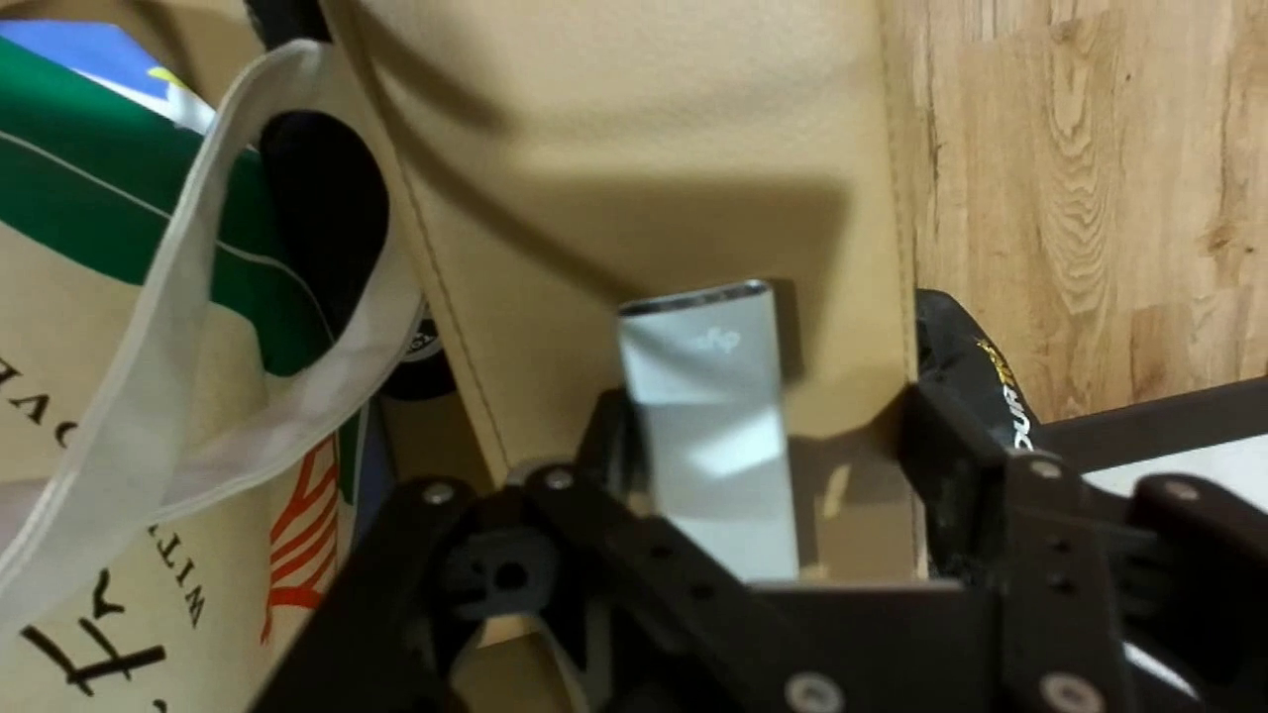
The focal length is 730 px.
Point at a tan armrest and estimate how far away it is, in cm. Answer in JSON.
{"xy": [634, 108], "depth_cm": 13.2}
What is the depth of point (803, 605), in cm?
9.2
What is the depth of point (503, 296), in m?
0.145
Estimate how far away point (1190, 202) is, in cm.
86.8
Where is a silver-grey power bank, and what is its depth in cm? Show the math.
Location: (709, 387)
Endpoints: (643, 441), (783, 429)
Size in the image = sqrt((783 - 643)**2 + (441 - 429)**2) = 141 px
Actual size ~ 3.0 cm
Distance = focal length * actual size / size in the image = 730 * 3.0 / 141 = 15.5 cm
